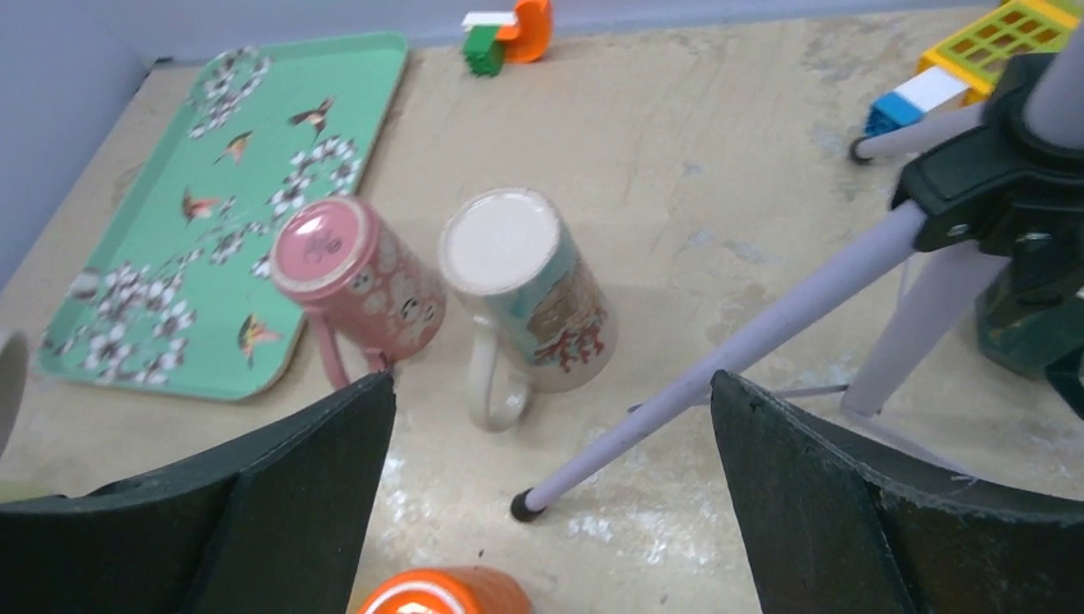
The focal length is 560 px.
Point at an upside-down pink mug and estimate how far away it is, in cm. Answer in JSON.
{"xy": [357, 275], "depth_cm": 36.9}
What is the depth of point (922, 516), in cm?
6.4
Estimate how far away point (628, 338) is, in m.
0.419
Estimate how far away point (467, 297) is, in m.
0.310
